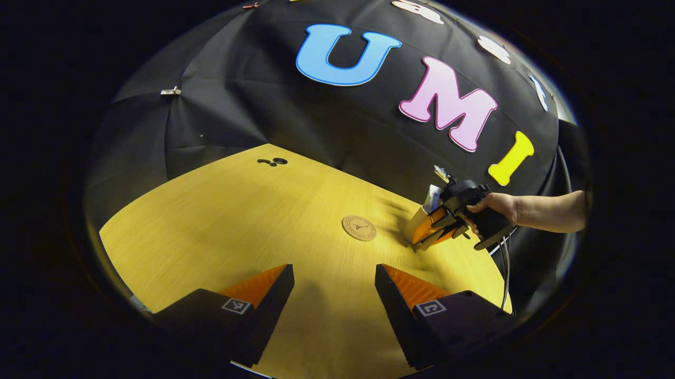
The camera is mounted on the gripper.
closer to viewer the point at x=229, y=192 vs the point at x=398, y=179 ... the point at x=229, y=192
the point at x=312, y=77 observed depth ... 0.434 m
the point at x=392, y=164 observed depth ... 0.608 m
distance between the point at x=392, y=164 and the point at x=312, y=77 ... 0.463 m
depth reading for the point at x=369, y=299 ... 0.218 m
